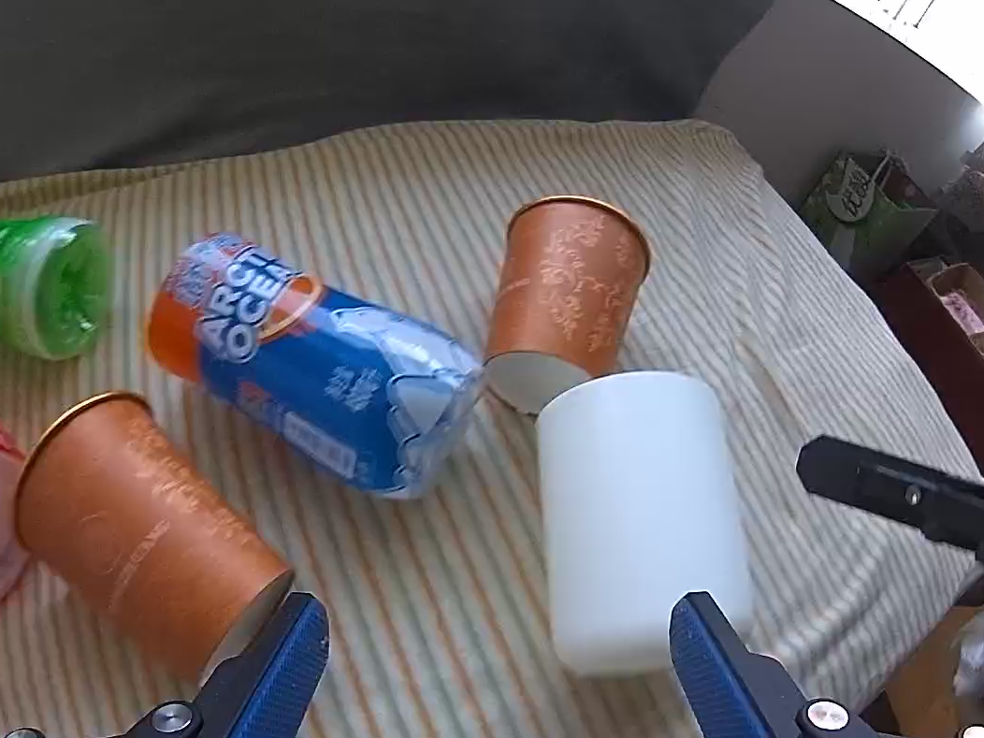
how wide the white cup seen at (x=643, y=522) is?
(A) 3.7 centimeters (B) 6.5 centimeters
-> (B) 6.5 centimeters
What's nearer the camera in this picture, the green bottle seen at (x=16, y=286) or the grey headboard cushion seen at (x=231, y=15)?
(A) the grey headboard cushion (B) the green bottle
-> (B) the green bottle
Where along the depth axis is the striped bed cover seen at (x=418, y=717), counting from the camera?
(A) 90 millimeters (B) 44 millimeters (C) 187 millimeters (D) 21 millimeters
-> (C) 187 millimeters
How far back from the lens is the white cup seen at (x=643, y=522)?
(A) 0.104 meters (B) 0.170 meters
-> (B) 0.170 meters
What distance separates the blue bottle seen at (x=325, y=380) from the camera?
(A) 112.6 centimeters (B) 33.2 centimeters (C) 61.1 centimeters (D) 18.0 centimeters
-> (D) 18.0 centimeters
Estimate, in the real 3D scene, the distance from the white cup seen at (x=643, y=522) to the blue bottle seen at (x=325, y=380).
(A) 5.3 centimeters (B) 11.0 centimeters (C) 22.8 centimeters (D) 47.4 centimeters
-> (B) 11.0 centimeters
